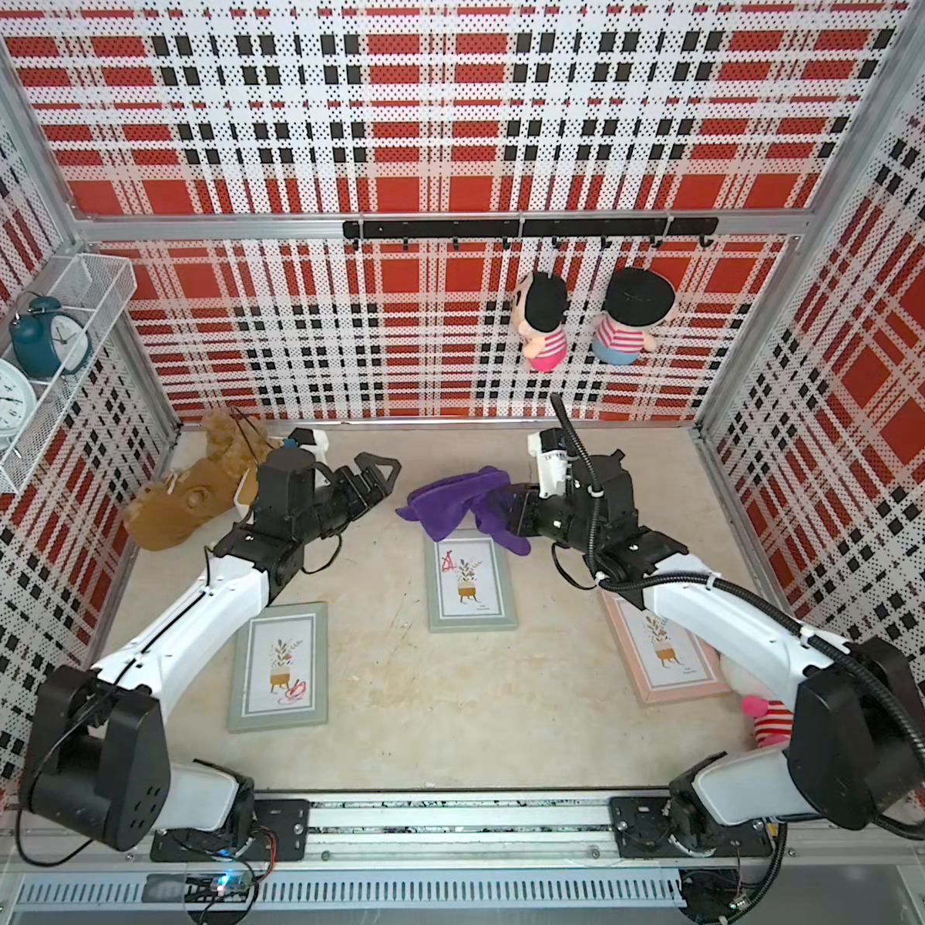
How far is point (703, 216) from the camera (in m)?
0.887
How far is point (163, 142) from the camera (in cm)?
83.4
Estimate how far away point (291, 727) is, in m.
0.845
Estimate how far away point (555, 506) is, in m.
0.729
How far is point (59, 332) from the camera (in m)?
0.753
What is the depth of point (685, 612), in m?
0.561
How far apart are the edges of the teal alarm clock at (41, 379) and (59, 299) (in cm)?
11.1
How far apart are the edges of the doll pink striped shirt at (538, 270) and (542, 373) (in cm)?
17.7
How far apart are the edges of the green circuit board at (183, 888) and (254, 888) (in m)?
0.110
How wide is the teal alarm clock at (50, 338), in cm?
9.8
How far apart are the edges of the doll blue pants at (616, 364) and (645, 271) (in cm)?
16.2
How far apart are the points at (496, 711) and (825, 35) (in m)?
1.031
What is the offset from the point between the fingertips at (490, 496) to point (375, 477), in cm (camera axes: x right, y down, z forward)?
-16.3, -2.7, -10.3
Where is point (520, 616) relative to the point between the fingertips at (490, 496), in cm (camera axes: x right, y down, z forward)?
6.5, 20.5, 11.0
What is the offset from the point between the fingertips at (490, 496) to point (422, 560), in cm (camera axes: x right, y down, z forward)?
-9.9, 12.3, 18.5
